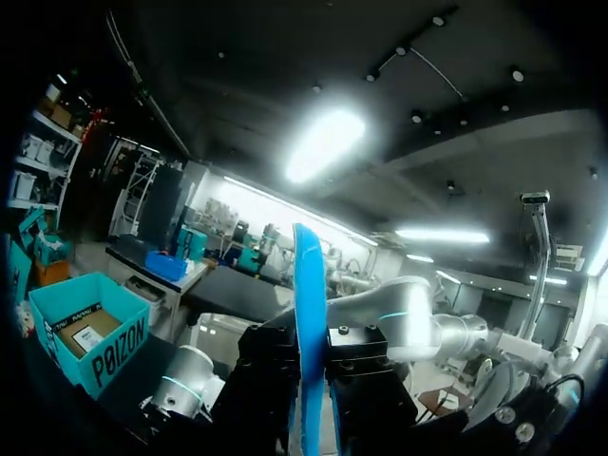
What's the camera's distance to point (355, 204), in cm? ~482.6 cm
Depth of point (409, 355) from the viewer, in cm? ~30.7 cm
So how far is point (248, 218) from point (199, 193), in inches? ~61.0 in
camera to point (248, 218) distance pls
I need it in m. ~5.061 m
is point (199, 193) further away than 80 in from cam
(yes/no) Yes
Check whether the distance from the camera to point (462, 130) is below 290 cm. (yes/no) Yes
